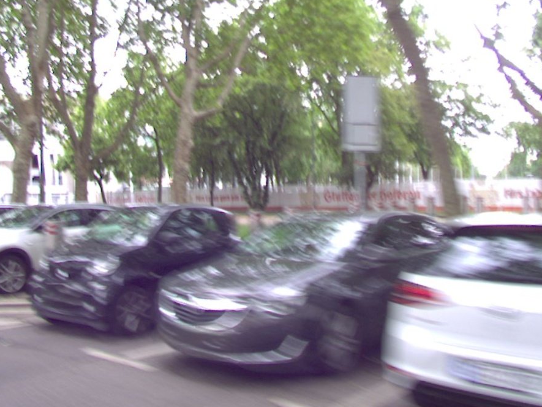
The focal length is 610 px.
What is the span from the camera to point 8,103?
44445mm

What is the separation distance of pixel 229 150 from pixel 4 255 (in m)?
38.5

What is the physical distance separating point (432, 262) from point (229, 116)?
43940 millimetres

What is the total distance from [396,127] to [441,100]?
30.8 m

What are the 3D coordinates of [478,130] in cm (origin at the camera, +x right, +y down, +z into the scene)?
(1692, -578, 5110)

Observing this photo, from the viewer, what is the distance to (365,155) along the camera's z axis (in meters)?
40.4

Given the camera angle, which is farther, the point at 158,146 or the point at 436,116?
the point at 158,146

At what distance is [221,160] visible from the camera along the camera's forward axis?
55.8m

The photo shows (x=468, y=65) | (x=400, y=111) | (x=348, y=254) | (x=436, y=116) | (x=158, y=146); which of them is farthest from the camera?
(x=158, y=146)

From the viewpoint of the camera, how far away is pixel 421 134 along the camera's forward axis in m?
49.5

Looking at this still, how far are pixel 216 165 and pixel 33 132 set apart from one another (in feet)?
111

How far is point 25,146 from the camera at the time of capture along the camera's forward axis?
60.7 ft

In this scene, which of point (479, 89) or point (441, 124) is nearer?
point (441, 124)

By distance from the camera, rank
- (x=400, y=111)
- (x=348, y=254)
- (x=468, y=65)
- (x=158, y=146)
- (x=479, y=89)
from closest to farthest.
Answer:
(x=348, y=254)
(x=400, y=111)
(x=468, y=65)
(x=479, y=89)
(x=158, y=146)

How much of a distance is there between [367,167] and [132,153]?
73.5 feet

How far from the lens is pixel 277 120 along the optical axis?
4790 cm

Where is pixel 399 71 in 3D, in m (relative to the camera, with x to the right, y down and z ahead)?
(9.39, -9.43, 45.29)

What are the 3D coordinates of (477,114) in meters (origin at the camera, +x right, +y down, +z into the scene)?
(15.95, -6.75, 48.41)

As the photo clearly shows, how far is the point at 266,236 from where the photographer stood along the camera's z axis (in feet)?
20.3

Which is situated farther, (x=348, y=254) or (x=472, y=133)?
(x=472, y=133)

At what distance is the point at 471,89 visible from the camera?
4466cm

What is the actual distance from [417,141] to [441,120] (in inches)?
1279

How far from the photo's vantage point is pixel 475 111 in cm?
4556
